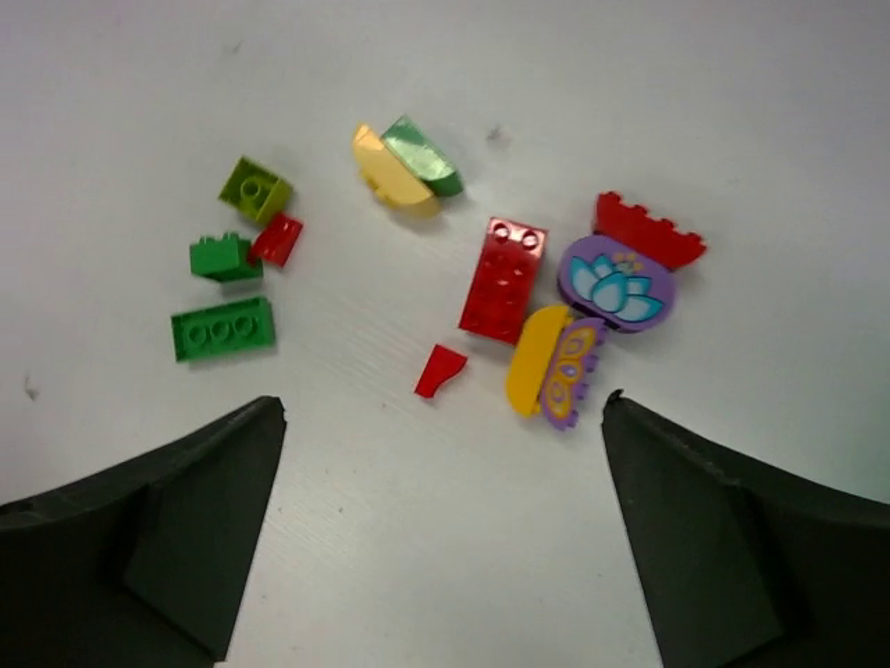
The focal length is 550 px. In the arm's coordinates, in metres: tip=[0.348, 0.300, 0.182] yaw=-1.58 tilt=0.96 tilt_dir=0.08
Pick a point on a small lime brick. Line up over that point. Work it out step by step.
Small lime brick: at (255, 188)
Going straight down, the gripper lands at: (486, 397)
Gap right in the image ≈ -0.140 m
Gap up in the image ≈ 0.131 m
Image right, in the arm's axes = (cos(yaw), sin(yaw)) = (cos(-1.58), sin(-1.58)) = (-0.009, -1.000)
Image up, in the arm's axes = (-sin(yaw), cos(yaw)) = (1.000, -0.009)
Move = gap right × image right + gap up × image up = -0.140 × (-0.009, -1.000) + 0.131 × (1.000, -0.009) = (0.132, 0.139) m
New position = tip + move = (0.348, 0.300) + (0.132, 0.139) = (0.480, 0.439) m
Length of the move = √(0.132² + 0.139²) = 0.192 m
Lined up to begin with (within 0.02 m)? 0.192 ≥ 0.02, so no
